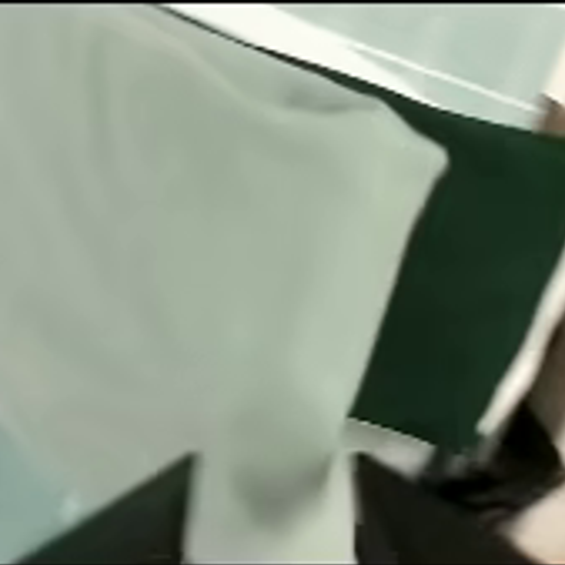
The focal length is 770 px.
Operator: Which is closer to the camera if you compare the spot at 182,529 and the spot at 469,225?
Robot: the spot at 182,529
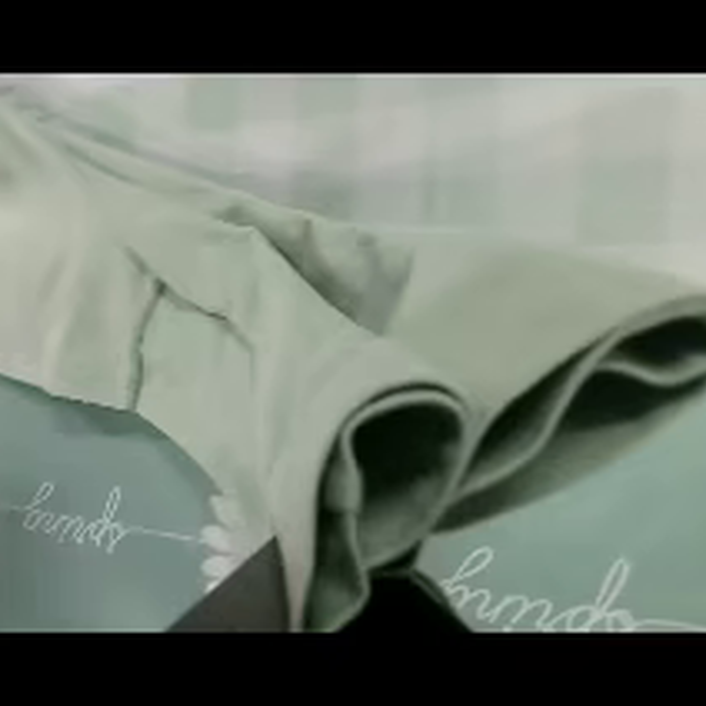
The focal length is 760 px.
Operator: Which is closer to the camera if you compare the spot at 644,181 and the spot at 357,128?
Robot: the spot at 644,181
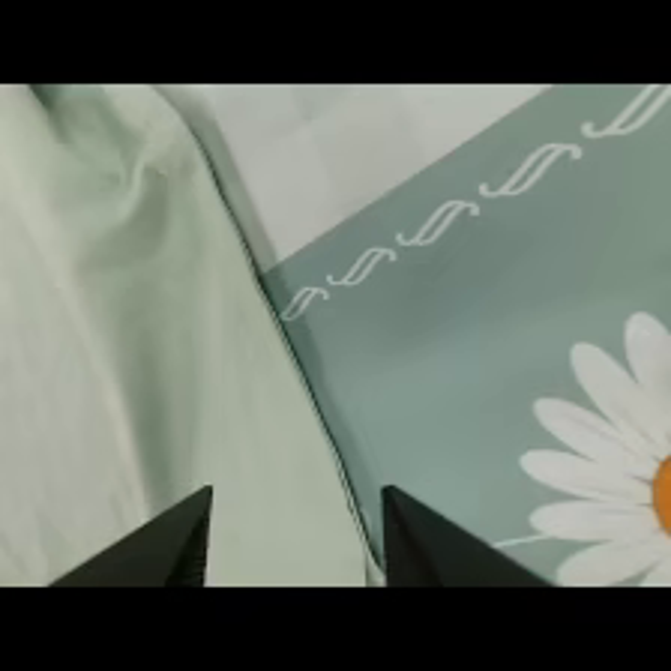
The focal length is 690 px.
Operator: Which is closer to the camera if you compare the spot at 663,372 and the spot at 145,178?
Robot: the spot at 663,372
